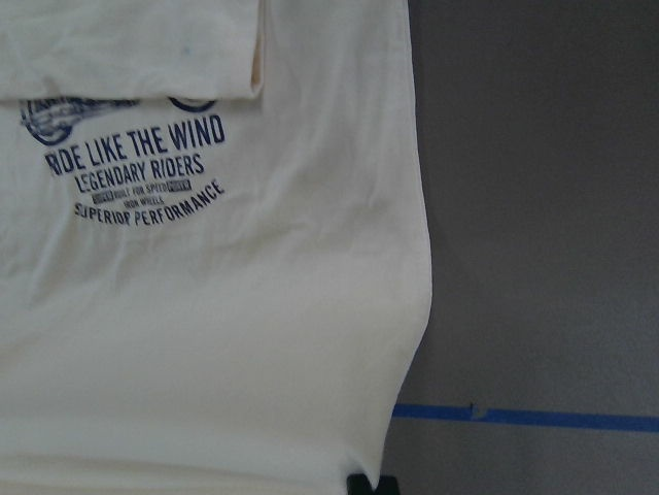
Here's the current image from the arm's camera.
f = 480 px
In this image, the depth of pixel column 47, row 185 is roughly 35.5cm.
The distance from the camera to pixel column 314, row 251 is 29.8cm.
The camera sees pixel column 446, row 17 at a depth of 23.0cm.
